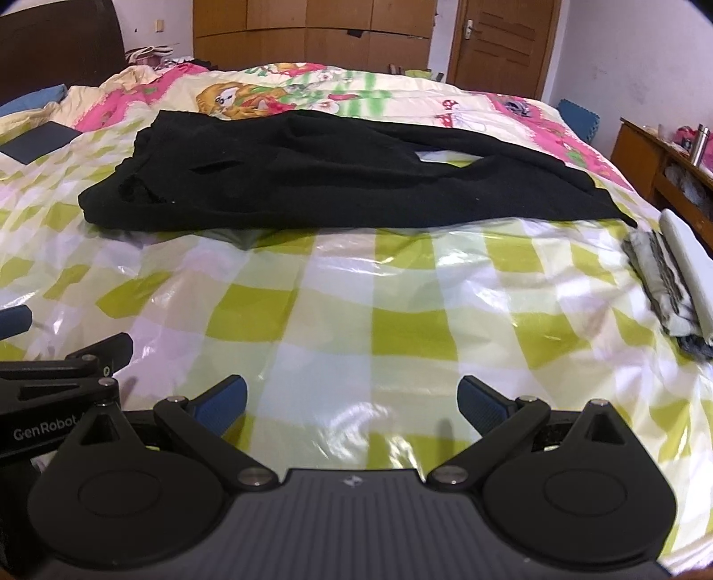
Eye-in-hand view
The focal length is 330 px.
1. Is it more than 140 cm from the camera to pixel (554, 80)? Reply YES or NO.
YES.
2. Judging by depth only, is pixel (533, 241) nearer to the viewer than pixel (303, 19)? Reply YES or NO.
YES.
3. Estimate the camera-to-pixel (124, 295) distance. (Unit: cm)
22.7 cm.
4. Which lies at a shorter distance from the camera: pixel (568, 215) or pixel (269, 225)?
Pixel (269, 225).
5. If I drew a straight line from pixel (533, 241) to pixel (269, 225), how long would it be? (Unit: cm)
27.5 cm.
